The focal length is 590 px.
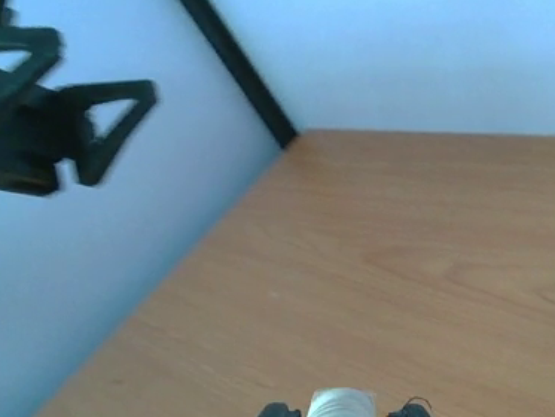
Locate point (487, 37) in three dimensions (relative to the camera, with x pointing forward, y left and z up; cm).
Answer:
(57.6, -21.2, 17.3)

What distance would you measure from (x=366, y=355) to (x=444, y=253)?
0.128 m

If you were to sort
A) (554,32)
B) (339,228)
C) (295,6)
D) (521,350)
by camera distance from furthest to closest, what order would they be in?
1. (295,6)
2. (339,228)
3. (554,32)
4. (521,350)

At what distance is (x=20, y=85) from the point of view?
0.963 ft

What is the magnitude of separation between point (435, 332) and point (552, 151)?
0.244 m

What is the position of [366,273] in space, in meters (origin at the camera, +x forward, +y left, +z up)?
(0.605, -0.094, -0.068)

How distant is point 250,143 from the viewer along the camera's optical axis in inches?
36.98

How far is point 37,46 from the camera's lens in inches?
11.60

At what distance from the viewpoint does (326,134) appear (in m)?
0.895

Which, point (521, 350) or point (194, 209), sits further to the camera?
point (194, 209)

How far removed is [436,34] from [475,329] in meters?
0.322

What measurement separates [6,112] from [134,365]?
0.474 metres

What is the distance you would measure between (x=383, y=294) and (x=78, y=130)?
0.323 metres

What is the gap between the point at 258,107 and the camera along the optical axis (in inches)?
36.49

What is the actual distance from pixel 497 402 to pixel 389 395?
0.093 m

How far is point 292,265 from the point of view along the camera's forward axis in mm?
689

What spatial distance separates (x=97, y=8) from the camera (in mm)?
792

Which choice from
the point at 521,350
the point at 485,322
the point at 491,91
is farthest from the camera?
the point at 491,91

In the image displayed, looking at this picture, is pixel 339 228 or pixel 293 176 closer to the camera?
pixel 339 228

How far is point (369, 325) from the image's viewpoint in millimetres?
547

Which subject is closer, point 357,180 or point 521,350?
point 521,350

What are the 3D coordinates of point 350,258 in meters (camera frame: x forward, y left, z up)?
(0.639, -0.081, -0.055)

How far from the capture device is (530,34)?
538mm
